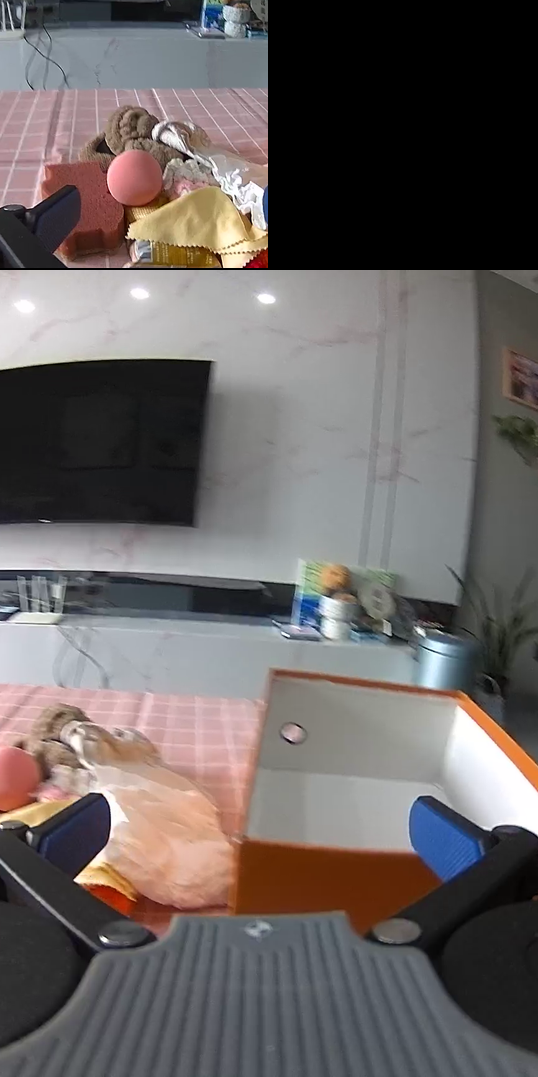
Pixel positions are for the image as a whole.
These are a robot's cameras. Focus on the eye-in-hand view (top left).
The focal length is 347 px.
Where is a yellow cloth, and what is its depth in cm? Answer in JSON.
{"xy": [206, 223], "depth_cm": 27.9}
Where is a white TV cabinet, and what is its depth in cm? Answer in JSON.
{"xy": [78, 57], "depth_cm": 158.6}
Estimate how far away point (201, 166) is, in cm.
34.8
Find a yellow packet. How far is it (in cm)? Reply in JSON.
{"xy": [174, 254], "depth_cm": 25.9}
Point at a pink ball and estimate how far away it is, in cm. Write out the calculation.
Position in the image: (133, 176)
Edges: (133, 150), (136, 207)
Apparent size = √((136 - 133)² + (207 - 150)²) = 57 px
Real size ≈ 5.2 cm
Depth = focal length × real size / apparent size = 347 × 5.2 / 57 = 31.7 cm
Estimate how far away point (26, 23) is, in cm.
166.5
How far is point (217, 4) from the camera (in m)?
1.821
